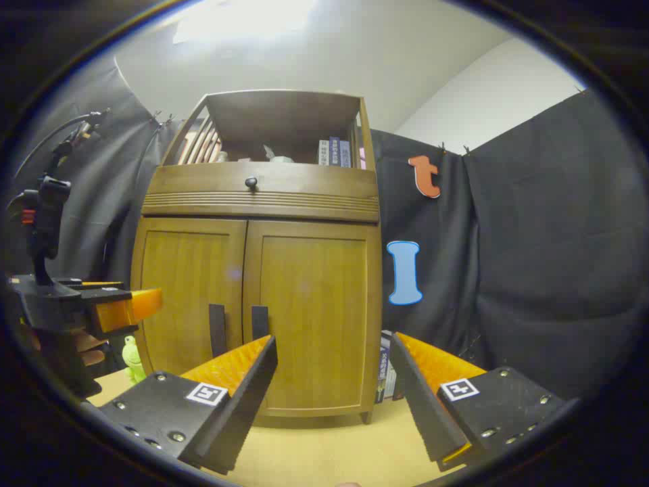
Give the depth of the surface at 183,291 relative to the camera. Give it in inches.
about 14.8 in
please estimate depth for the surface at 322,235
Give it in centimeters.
about 44.3 cm
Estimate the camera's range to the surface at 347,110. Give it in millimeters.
about 706 mm
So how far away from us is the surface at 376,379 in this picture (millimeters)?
about 378 mm
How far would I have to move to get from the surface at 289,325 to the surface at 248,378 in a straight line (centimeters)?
about 32.7 cm
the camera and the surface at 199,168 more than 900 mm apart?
no
